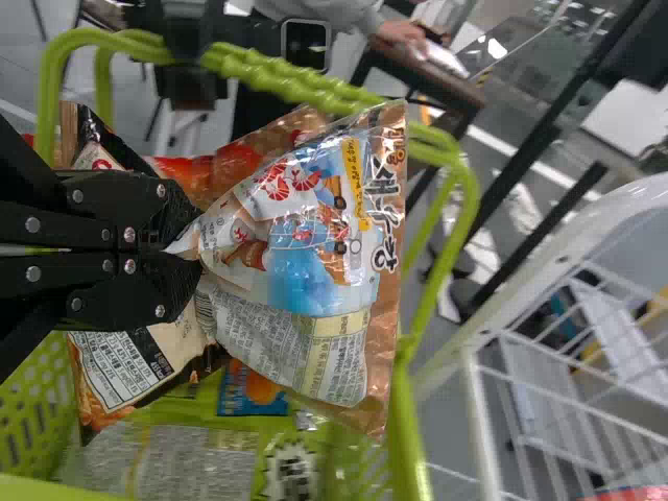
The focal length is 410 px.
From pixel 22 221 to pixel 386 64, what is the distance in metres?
1.080

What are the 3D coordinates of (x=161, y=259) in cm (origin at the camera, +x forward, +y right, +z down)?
(15.3, -6.6, 0.4)

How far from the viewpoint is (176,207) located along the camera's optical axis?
0.171 metres

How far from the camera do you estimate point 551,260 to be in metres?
0.249

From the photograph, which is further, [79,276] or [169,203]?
[169,203]

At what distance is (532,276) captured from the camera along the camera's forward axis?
0.259 meters

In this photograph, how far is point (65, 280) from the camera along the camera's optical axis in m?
0.113

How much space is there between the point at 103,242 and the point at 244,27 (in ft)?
0.955

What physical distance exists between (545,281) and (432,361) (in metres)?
0.110

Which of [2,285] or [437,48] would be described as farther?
[437,48]

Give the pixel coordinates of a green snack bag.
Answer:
(189, 454)

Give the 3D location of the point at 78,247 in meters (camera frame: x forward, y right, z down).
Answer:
(0.119, -0.076, 0.000)

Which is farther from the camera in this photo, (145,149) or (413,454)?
(145,149)

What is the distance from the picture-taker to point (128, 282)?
0.450 feet

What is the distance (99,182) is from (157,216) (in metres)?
0.029

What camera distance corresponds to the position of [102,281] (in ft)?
0.417

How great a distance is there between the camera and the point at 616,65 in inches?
54.59

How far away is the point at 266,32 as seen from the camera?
1.173 feet
